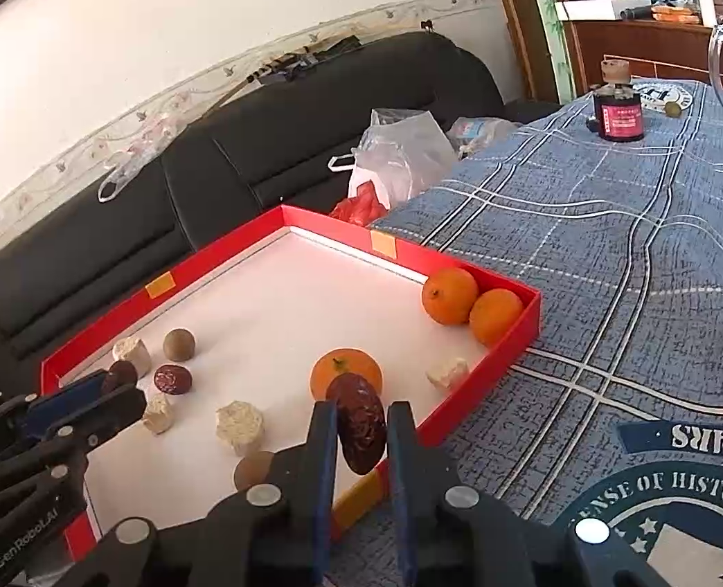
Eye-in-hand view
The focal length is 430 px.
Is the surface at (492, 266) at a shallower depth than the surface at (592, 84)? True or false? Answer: True.
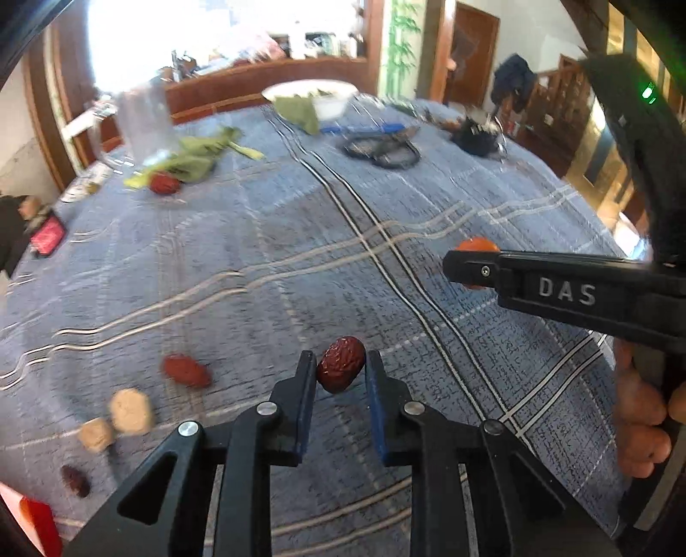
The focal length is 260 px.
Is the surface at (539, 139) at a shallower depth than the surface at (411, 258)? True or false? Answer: False.
